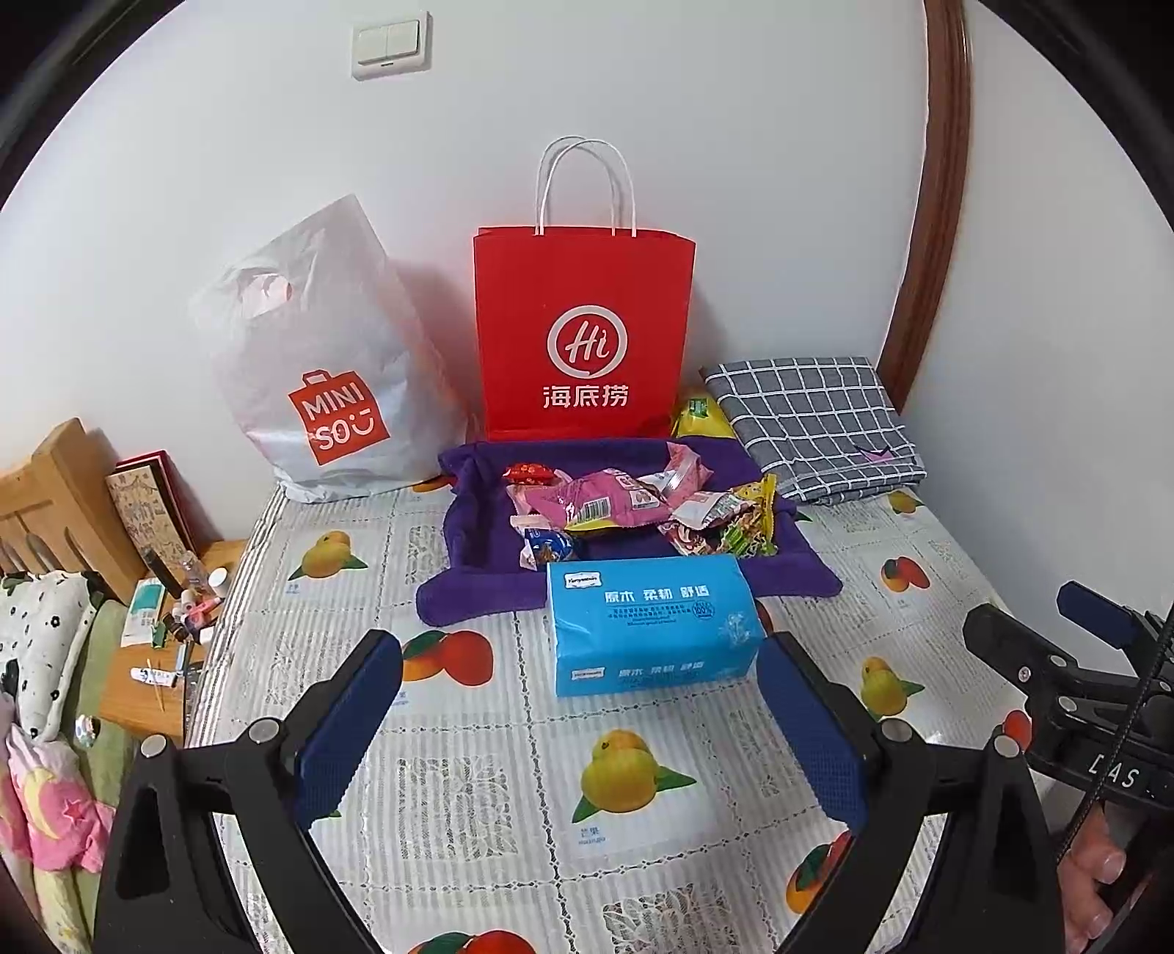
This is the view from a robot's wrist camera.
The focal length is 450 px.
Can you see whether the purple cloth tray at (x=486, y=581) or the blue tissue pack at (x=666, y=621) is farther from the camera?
the purple cloth tray
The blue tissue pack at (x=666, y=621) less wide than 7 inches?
yes
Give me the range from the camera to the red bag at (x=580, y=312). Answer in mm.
425 millimeters
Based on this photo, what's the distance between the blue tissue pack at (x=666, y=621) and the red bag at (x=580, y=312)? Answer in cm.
30.7 centimeters
